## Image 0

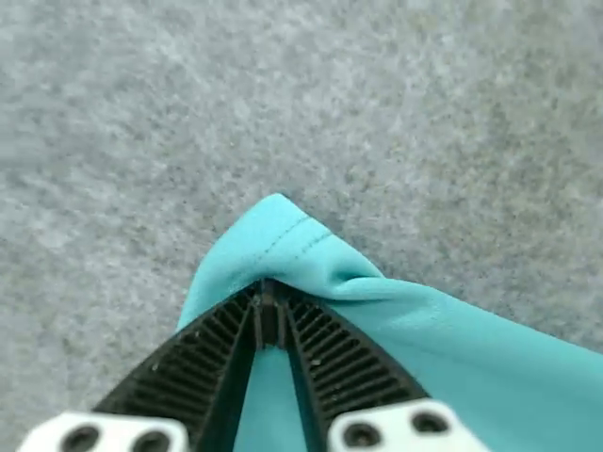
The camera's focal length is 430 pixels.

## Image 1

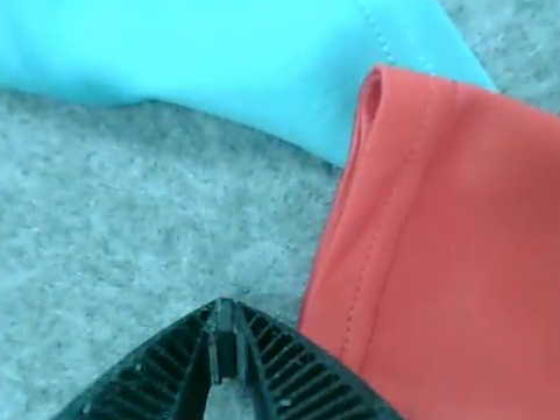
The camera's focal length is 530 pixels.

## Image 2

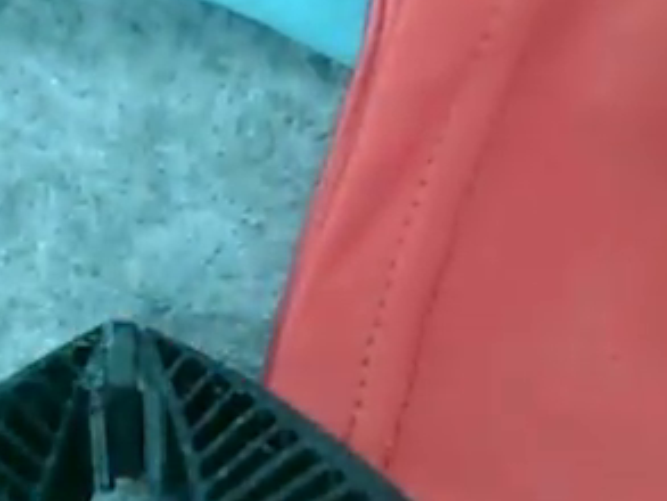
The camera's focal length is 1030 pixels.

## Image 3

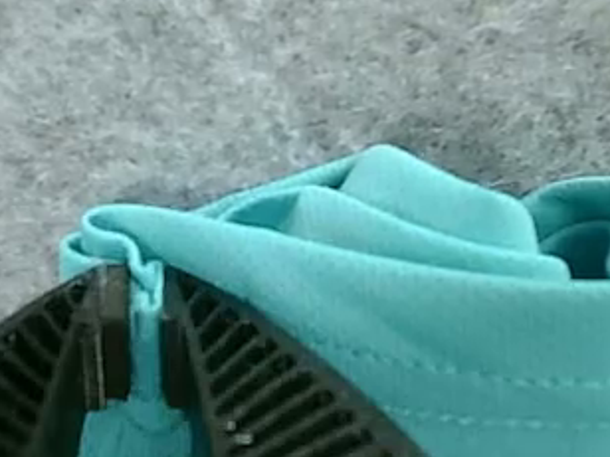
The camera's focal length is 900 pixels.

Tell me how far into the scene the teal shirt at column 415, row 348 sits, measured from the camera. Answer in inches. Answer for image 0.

4.9 inches.

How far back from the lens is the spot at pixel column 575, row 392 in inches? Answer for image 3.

4.9 inches.

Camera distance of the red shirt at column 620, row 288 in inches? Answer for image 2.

5.2 inches.

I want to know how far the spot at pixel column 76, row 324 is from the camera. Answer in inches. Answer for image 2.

5.0 inches.

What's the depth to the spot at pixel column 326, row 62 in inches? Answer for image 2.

5.0 inches.

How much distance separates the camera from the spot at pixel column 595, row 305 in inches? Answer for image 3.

4.7 inches.

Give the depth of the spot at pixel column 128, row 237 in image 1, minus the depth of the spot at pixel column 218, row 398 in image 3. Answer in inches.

1.0 inches.

